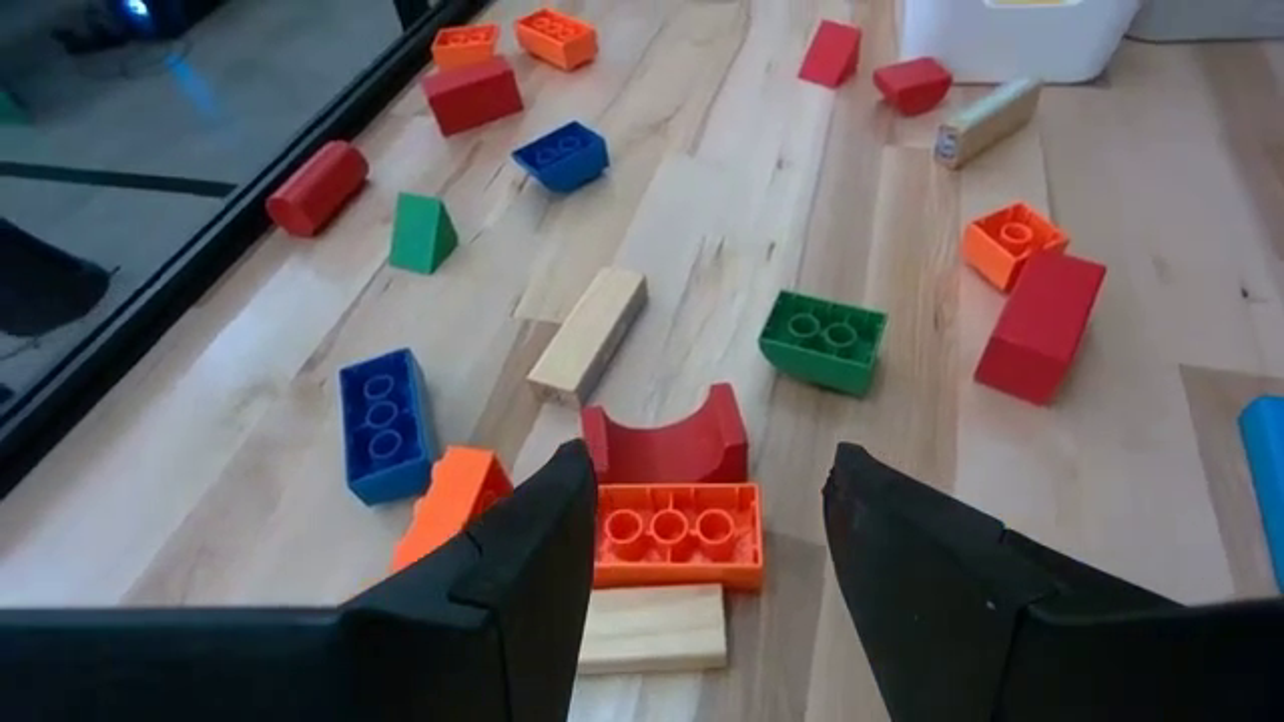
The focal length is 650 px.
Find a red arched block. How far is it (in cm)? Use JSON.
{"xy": [309, 199], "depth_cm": 38.0}
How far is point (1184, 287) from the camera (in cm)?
29.6
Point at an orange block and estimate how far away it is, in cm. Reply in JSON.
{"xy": [1014, 231], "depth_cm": 30.4}
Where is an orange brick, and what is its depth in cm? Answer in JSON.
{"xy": [462, 43], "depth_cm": 48.5}
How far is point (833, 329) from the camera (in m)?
0.276
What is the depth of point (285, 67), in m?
2.524
